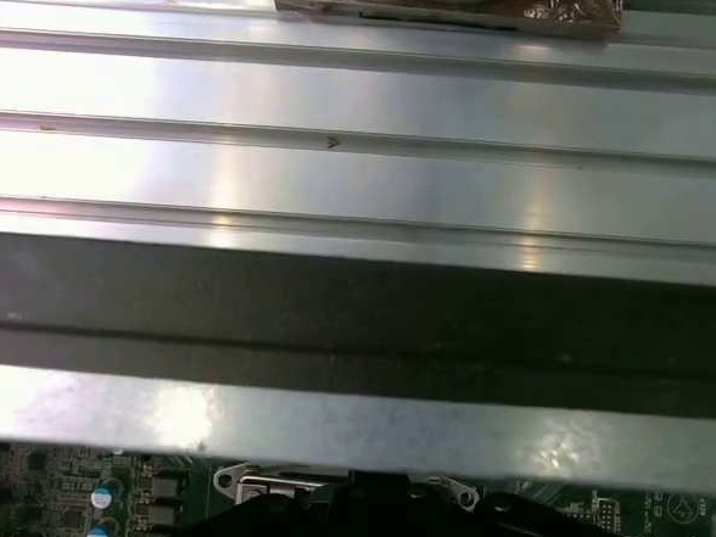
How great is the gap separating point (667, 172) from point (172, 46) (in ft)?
0.785

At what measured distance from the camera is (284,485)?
0.599ft

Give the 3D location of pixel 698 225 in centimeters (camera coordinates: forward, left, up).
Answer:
(22.5, -15.7, 2.0)

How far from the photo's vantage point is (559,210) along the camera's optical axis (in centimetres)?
22.4

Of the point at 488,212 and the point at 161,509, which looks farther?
the point at 488,212

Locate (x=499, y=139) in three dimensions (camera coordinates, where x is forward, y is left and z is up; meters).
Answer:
(0.226, -0.066, 0.060)

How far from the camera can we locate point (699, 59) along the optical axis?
233 mm

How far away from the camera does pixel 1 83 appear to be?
220mm

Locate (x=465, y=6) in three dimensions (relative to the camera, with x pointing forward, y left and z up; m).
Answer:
(0.221, -0.049, 0.119)

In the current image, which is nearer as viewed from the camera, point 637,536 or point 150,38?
point 637,536

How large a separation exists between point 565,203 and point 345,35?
0.423ft

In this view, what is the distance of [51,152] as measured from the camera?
8.66 inches

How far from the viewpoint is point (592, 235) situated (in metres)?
0.223

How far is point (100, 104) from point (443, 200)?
0.545 feet

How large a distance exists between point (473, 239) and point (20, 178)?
21.1cm

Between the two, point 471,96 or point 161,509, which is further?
point 471,96

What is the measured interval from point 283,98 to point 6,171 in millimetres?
133

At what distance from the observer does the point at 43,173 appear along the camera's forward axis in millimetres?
219

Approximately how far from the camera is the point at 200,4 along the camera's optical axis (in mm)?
227

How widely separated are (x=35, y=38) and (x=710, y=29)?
32.1 cm

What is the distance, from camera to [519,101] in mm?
228
